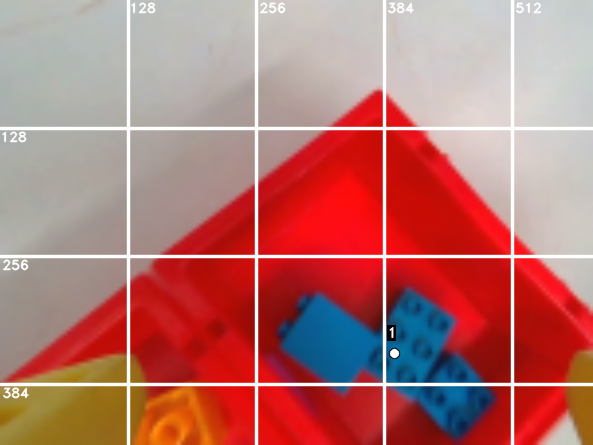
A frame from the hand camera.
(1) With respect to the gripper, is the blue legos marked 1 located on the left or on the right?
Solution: right
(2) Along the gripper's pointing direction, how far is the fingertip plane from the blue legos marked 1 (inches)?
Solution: 3.8
